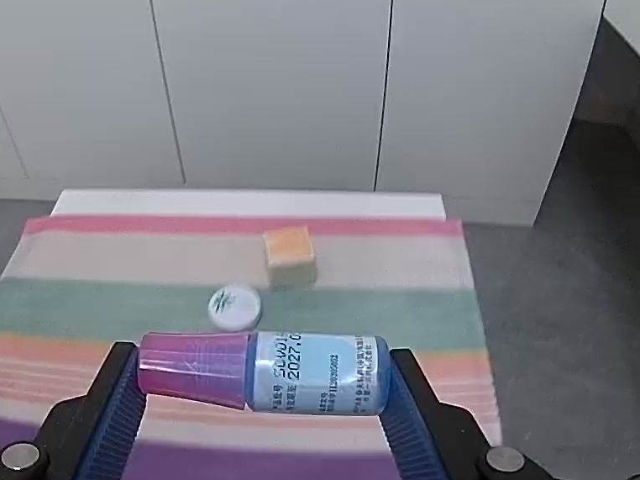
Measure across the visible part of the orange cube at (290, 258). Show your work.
True size: about 6.4 cm
Edge pixels: (287, 228), (293, 285)
Size in the image = sqrt((293 - 287)^2 + (285 - 228)^2) = 57 px
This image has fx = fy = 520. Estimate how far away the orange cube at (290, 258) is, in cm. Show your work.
Depth = focal length * true size / size in the image = 520 * 6.4 / 57 = 58.4 cm
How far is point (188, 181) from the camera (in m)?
1.292
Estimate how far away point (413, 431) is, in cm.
8.8
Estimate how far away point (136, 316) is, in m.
0.572
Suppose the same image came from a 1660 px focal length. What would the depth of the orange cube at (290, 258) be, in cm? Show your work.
Depth = focal length * true size / size in the image = 1660 * 6.4 / 57 = 186.4 cm
